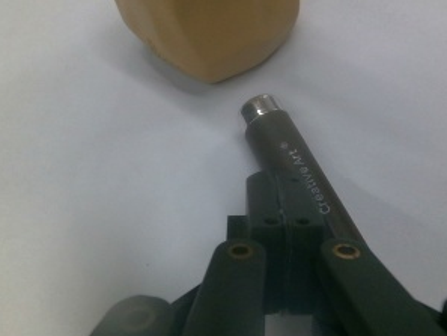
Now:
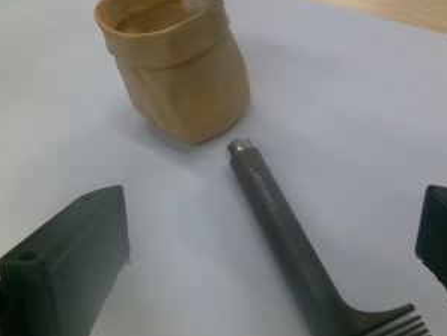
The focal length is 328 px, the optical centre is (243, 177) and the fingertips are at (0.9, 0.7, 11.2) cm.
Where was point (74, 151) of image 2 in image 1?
[44, 86]
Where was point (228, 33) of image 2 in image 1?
out of view
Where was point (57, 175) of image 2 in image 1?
[21, 120]
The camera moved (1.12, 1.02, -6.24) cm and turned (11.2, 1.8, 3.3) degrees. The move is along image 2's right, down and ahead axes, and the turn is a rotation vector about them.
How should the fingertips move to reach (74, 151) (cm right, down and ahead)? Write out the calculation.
Same point in image 1: (44, 86)
Lens distortion: small
With the camera's turn undone = (44, 86) rotated by (-11.2, -1.8, -3.3) degrees = (33, 163)
Parallax in x = 33 − 74 = -41 px
Pixels from centre = 33 − 243 = -210 px
Depth = (focal length × move right − pixels from centre × move ahead) / parallax = (328 × 1.12 − (-210) × (-6.24)) / (-41) = (367.36 − 1310.4) / (-41) = -943.04 / (-41) = 23.0 cm
Right of the camera = (x − centre x) × depth / focal length = (74 − 243) × 23.0 / 328 = -11.9 cm
Down from the camera = (y − centre y) × depth / focal length = (151 − 177) × 23.0 / 328 = -1.8 cm
From the fingertips = (right, down, depth) − fingertips = (-11.9, -1.8, 23.0) − (0.9, 0.7, 11.2) = (-12.8, -2.5, 11.8) cm
Between the fingers? no
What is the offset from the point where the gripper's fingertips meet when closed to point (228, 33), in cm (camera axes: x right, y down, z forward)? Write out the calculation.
Same point in image 1: out of view, so can't triangulate
Depth ≈ 18.3 cm
Right of the camera = (x − centre x) × depth / focal length = (228 − 243) × 18.3 / 328 = -0.8 cm
Down from the camera = (y − centre y) × depth / focal length = (33 − 177) × 18.3 / 328 = -8.0 cm
From the fingertips = (right, down, depth) − fingertips = (-0.8, -8.0, 18.3) − (0.9, 0.7, 11.2) = (-1.7, -8.7, 7.1) cm
Between the fingers? no
